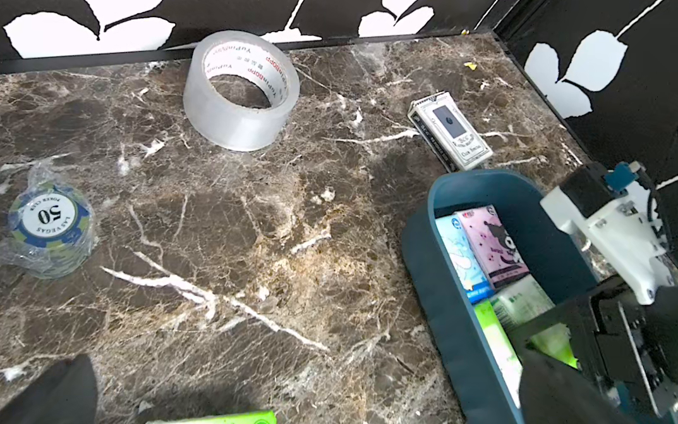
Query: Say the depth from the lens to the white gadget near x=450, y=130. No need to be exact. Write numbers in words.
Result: fifty centimetres
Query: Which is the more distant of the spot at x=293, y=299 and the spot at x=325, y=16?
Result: the spot at x=325, y=16
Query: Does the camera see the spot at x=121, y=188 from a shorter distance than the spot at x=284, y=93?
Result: yes
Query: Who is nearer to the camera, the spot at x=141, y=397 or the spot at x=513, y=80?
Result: the spot at x=141, y=397
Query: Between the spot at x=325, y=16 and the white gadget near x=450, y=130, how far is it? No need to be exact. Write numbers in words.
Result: twenty centimetres
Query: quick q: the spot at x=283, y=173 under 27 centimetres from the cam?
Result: no
